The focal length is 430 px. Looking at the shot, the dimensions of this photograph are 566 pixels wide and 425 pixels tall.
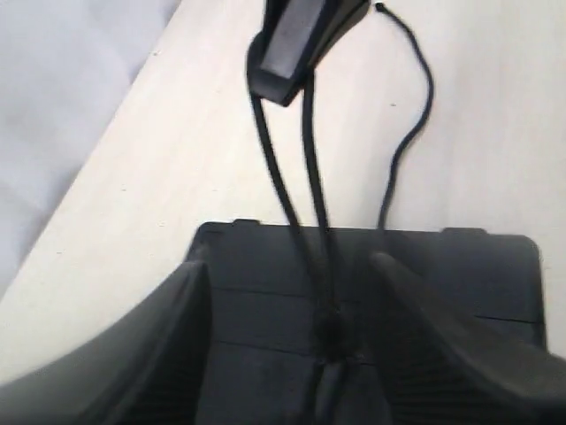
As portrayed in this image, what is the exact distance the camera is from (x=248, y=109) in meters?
0.565

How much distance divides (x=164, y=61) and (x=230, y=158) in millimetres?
277

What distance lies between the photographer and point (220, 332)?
0.327 metres

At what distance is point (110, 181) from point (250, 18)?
0.338m

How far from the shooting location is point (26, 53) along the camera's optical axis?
1.712 feet

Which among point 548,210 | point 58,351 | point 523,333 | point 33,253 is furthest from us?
point 33,253

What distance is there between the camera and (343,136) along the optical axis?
48.2 centimetres

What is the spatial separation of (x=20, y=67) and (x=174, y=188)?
0.745ft

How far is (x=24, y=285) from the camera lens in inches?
20.25

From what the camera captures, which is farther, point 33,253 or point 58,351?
point 33,253

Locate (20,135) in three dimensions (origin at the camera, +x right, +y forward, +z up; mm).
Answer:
(-310, 523, 69)

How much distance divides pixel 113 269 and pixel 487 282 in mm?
372

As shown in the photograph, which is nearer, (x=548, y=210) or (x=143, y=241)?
(x=548, y=210)

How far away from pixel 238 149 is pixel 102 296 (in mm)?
221

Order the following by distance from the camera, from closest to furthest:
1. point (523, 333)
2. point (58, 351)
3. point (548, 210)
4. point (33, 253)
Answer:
point (523, 333) < point (548, 210) < point (58, 351) < point (33, 253)

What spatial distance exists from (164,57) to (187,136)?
0.209m

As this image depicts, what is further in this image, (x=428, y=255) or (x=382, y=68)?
(x=382, y=68)

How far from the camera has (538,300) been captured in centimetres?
27.1

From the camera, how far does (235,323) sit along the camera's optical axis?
327 millimetres

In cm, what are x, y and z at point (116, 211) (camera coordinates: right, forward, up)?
(-20.0, 52.9, -2.2)

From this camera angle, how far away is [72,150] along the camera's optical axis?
1.941 ft

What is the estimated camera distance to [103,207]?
54.1 cm

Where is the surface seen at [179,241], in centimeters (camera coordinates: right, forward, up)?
(-10.9, 46.9, -5.2)
